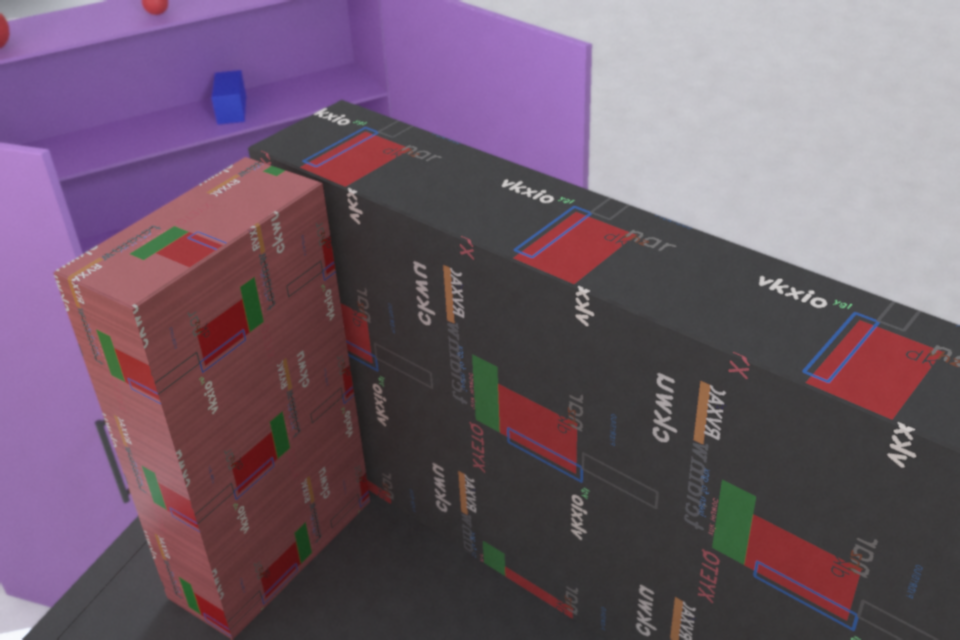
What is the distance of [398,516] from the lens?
1.594 feet

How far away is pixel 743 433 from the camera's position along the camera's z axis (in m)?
0.32

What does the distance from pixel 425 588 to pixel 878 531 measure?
0.695 feet

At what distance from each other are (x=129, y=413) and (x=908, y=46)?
158.74 inches

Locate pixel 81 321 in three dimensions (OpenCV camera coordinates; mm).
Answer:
(-135, 1, 356)

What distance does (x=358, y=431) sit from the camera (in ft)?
1.52

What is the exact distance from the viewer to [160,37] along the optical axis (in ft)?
5.79

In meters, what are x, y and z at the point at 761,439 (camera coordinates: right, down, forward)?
(0.084, 0.036, 0.314)

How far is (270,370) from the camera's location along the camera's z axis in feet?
1.31

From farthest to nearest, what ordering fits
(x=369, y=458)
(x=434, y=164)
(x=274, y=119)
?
(x=274, y=119) → (x=369, y=458) → (x=434, y=164)

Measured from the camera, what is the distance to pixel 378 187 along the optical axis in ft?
1.27

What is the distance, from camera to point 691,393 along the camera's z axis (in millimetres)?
324

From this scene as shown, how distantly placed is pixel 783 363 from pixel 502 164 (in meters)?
0.14

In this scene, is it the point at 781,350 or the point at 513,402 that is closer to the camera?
the point at 781,350

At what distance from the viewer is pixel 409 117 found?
6.048ft

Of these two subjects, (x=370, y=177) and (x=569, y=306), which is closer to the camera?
(x=569, y=306)

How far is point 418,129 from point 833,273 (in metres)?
2.53

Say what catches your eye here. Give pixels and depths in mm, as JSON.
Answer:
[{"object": "box", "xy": [225, 384], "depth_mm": 379}]
